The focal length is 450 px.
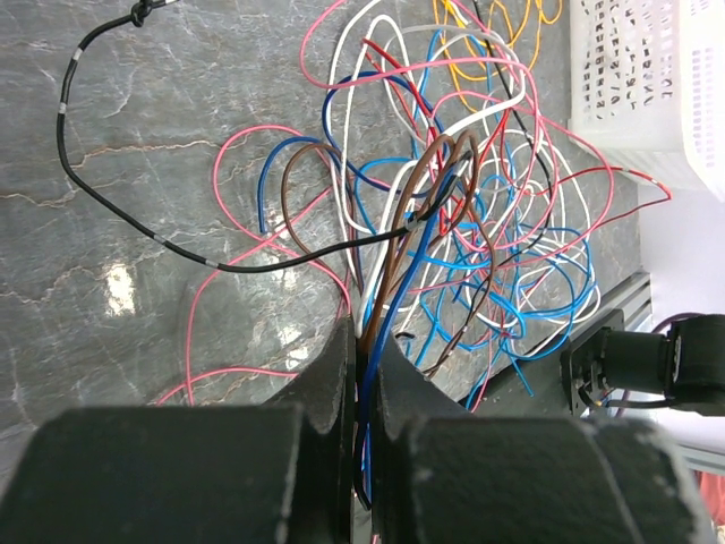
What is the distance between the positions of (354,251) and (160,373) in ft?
0.340

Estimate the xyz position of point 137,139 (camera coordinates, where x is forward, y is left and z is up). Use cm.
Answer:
(14.6, 7.7, 4.4)

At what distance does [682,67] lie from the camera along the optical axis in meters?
0.344

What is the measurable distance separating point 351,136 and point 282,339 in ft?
0.343

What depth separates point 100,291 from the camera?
0.137 meters

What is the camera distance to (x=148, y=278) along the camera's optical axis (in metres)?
0.148

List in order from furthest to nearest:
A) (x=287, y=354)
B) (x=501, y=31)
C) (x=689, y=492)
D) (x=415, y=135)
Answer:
1. (x=501, y=31)
2. (x=415, y=135)
3. (x=287, y=354)
4. (x=689, y=492)

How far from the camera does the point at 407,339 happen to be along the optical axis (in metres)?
0.249

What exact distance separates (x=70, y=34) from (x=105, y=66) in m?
0.011

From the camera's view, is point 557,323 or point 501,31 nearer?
point 501,31

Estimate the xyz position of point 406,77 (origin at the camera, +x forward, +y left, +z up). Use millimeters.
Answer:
(249, -21, 111)

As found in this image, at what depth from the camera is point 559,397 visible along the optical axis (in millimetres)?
413

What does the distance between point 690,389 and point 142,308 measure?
0.457 metres

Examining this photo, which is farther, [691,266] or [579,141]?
[691,266]

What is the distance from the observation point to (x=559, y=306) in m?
0.422

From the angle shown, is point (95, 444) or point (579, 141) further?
point (579, 141)

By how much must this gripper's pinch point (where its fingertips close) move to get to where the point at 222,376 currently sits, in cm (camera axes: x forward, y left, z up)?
(1.9, 5.4, -2.0)

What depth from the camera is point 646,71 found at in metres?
0.371

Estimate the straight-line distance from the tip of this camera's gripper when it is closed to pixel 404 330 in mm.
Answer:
103

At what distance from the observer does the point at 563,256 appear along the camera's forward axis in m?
0.427

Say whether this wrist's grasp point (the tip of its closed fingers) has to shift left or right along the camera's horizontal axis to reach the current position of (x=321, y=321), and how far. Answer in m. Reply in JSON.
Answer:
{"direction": "left", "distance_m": 0.020}

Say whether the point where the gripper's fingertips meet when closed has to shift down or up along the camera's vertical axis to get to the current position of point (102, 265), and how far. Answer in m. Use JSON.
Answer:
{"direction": "up", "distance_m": 0.021}

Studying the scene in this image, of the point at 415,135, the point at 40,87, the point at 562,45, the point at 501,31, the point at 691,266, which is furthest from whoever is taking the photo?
the point at 691,266

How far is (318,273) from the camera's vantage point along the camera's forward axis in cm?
20.4

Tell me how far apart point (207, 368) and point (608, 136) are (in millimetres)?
412

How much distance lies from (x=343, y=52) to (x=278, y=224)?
0.095m

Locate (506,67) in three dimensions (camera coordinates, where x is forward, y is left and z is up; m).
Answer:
(0.339, -0.106, 0.159)
